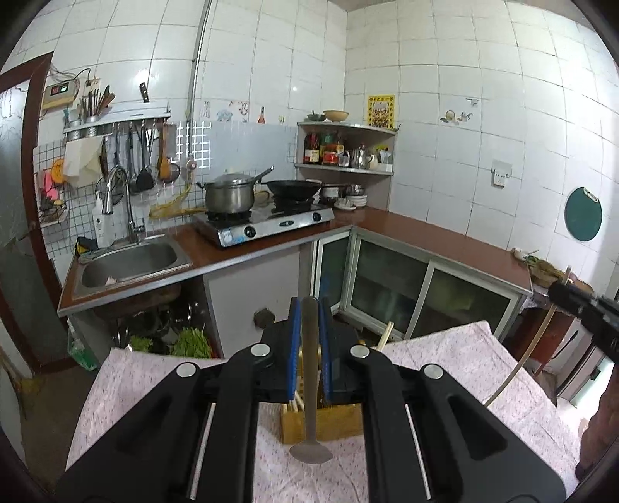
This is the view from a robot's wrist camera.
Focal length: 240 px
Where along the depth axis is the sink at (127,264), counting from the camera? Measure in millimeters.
Around 918 mm
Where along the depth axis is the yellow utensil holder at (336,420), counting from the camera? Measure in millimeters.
Around 270 mm
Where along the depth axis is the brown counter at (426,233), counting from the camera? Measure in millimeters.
Around 1392 mm
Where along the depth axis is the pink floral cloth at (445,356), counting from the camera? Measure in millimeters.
Around 482 mm
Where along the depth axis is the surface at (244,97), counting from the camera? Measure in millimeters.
Around 1261 mm
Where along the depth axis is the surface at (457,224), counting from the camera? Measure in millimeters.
Around 1470 mm
